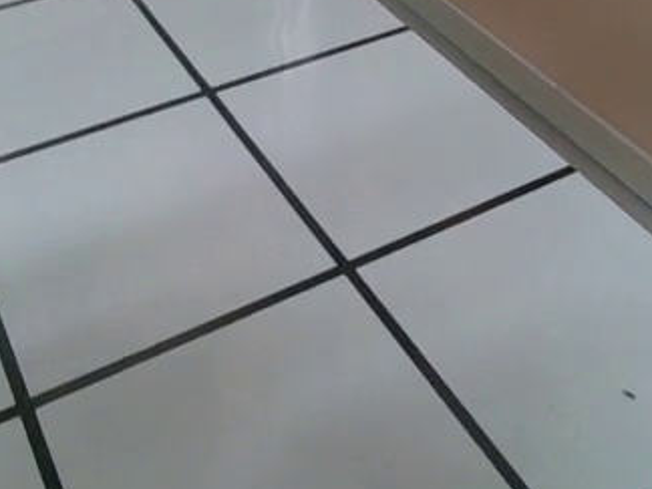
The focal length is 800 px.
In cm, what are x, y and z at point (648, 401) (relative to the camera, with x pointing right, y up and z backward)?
(8.6, -4.1, -21.9)

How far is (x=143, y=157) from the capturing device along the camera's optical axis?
10.83 inches

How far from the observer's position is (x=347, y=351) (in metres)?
0.226

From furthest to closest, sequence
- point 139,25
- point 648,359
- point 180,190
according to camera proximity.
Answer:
1. point 139,25
2. point 180,190
3. point 648,359

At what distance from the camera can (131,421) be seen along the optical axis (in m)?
0.208

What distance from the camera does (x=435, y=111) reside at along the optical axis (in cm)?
29.8

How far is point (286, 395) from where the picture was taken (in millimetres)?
215

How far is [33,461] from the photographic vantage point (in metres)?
0.199

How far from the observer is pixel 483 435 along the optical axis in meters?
0.210

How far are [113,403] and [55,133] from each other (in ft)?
0.383

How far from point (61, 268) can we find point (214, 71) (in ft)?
0.358

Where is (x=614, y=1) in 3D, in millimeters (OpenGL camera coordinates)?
(119, 101, -327)

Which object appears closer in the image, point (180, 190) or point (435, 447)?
point (435, 447)

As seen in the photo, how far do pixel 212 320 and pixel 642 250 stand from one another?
0.136 meters

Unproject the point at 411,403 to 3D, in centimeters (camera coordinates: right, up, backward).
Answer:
(2.2, -4.2, -21.6)

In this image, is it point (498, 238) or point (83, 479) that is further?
point (498, 238)

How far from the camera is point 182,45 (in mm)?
322

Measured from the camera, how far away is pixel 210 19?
335mm

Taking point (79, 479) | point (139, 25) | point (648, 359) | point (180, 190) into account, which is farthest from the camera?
point (139, 25)

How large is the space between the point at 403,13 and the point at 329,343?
19.4 centimetres

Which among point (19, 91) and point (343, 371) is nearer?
point (343, 371)

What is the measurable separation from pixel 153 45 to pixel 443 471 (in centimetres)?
20.8
